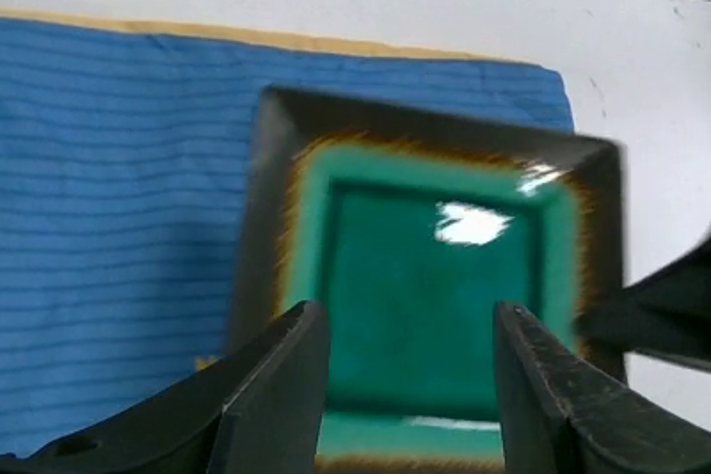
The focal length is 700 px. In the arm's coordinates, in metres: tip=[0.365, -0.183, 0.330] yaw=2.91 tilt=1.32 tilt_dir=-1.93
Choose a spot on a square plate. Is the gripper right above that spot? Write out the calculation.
Square plate: pixel (411, 219)
Going straight down, the gripper lands at: (197, 450)
Error right in the picture ~ 0.077 m
Error up in the picture ~ 0.108 m
Picture right, in the arm's axes = (cos(yaw), sin(yaw)) = (cos(2.91), sin(2.91)) = (-0.973, 0.230)
Picture up, in the arm's axes = (-sin(yaw), cos(yaw)) = (-0.230, -0.973)
Move = error right * picture right + error up * picture up = 0.077 * (-0.973, 0.230) + 0.108 * (-0.230, -0.973) = (-0.100, -0.087) m
New position = tip + move = (0.365, -0.183) + (-0.100, -0.087) = (0.265, -0.270) m
Length of the move = sqrt((-0.100)**2 + (-0.087)**2) = 0.133 m
Lined up (within 0.02 m)? 0.133 >= 0.02, so no
